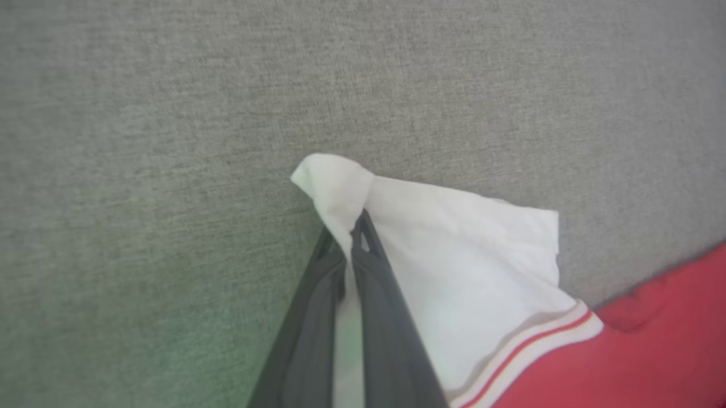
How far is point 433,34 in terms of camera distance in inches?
4.68

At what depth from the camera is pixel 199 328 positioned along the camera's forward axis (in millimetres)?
95

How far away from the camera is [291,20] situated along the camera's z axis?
0.104 metres

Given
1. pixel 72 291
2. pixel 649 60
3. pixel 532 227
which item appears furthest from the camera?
pixel 649 60

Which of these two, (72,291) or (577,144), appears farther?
(577,144)

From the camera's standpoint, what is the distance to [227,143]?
0.319ft

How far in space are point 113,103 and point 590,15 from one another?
22.5 cm

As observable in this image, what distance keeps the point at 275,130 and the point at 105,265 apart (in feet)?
0.235

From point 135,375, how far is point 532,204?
6.77 inches

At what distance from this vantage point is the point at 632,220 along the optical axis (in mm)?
151

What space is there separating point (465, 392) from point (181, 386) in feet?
0.354

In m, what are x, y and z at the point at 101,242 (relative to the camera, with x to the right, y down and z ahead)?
(-0.085, 0.016, 0.088)

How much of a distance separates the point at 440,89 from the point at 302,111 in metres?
0.060

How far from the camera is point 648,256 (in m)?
0.156

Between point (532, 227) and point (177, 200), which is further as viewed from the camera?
point (532, 227)

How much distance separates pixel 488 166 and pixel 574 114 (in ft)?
0.197

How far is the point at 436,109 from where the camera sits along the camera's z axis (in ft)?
0.387

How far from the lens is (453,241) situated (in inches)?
4.44

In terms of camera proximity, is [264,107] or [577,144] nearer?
[264,107]

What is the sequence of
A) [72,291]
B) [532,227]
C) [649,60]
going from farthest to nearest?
[649,60]
[532,227]
[72,291]

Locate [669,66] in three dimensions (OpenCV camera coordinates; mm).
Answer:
(193, -80, 163)

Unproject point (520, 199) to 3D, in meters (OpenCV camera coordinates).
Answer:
(0.074, 0.002, 0.128)

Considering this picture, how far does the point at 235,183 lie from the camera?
0.321ft
